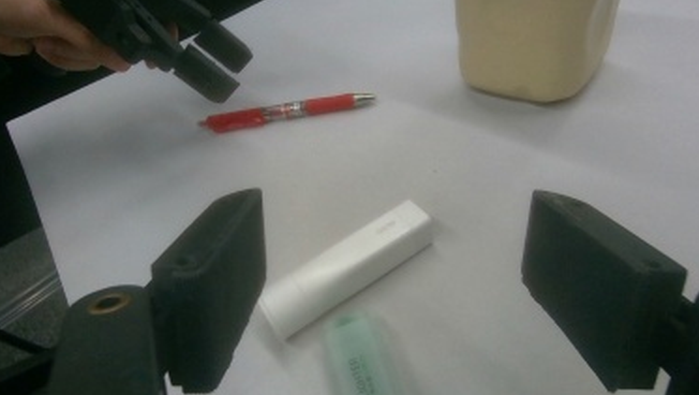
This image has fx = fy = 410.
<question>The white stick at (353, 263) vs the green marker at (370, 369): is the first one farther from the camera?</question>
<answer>Yes</answer>
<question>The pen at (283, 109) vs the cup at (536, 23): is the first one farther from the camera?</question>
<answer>Yes</answer>
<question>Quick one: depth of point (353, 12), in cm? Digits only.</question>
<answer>44.9</answer>
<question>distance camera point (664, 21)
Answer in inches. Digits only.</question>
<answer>12.0</answer>
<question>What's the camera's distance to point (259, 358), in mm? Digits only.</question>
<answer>187</answer>
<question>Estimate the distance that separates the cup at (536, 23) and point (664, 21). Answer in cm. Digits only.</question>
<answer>16.2</answer>
